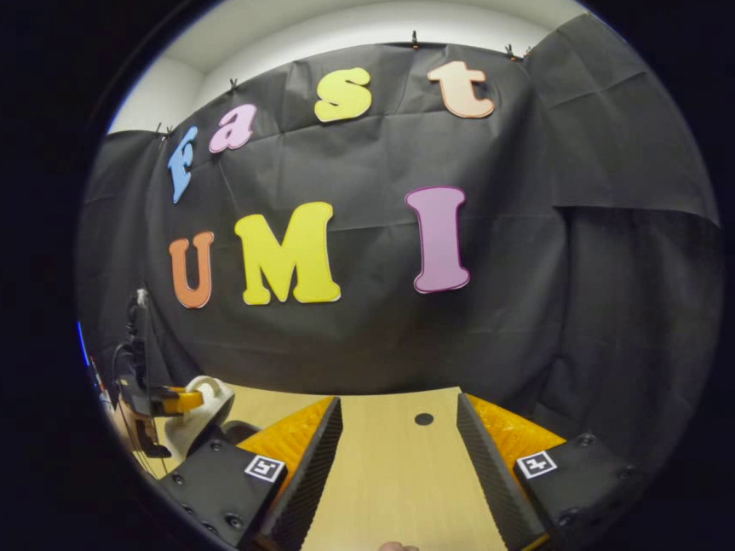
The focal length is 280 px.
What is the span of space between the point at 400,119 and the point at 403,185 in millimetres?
258

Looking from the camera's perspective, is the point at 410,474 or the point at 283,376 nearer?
the point at 410,474

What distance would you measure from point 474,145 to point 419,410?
2.900 ft

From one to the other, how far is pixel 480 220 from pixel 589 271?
0.403 metres

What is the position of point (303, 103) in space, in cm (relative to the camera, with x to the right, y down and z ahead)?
(-23.9, -65.6, 70.8)

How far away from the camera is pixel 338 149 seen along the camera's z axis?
2.369 feet

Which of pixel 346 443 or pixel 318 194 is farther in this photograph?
pixel 318 194

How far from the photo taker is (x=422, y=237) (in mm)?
678

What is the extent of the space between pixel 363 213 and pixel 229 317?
1.943 feet

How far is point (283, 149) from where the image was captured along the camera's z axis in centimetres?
74.9

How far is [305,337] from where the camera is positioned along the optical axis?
77.4 cm

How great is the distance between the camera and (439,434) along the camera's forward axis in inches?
21.36

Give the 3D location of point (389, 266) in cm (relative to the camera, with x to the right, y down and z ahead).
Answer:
(5.8, -2.6, 70.5)

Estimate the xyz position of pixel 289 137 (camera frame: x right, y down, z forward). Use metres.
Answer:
(-0.268, -0.508, 0.741)

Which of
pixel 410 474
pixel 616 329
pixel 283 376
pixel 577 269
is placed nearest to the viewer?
pixel 410 474

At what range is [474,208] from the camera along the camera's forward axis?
0.662 metres

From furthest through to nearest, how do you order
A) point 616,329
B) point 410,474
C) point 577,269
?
point 577,269 > point 616,329 > point 410,474

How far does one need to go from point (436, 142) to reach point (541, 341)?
2.510ft

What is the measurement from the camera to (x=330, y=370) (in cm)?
78.4

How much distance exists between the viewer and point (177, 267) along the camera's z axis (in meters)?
0.851

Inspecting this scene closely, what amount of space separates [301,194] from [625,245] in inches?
37.58

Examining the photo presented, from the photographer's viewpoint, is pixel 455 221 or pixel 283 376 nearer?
pixel 455 221

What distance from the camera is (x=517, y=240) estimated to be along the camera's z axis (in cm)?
67.1
